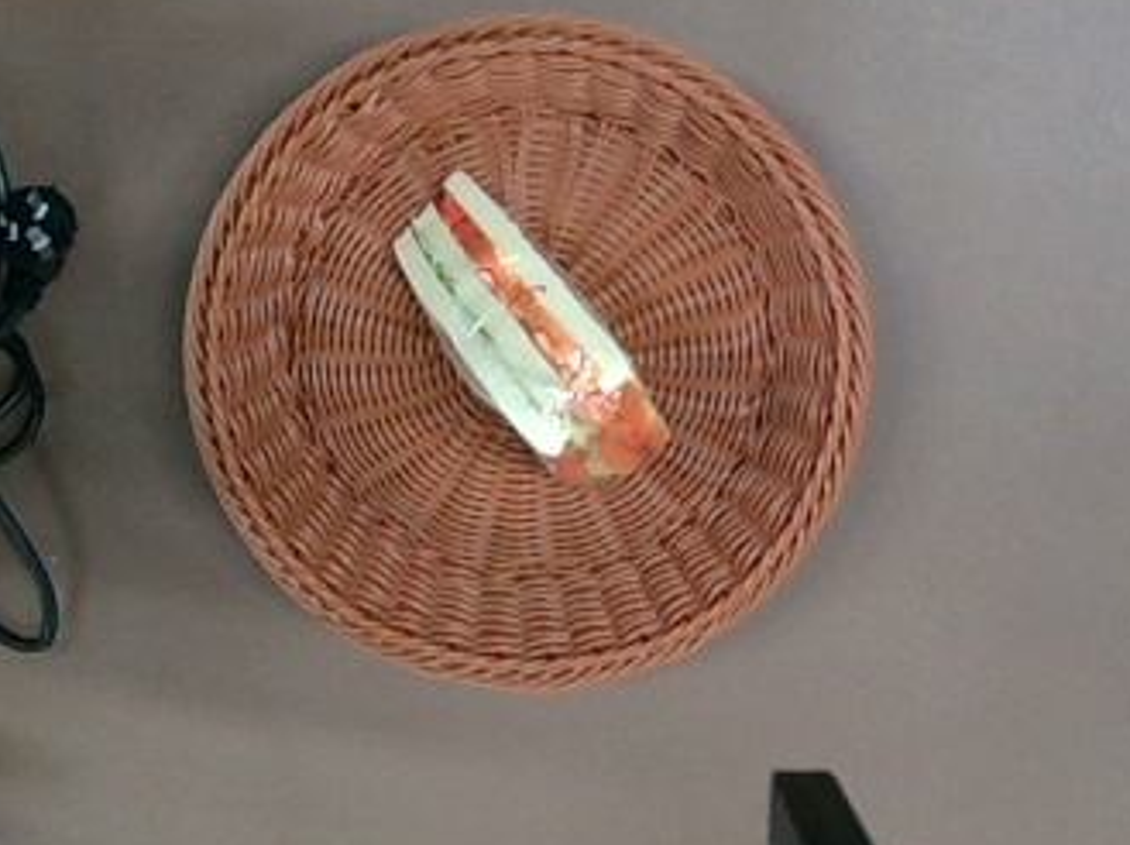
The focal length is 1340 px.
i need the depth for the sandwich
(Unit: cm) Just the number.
51.7
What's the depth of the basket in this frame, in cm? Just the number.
61.4
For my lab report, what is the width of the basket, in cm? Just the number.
29.3
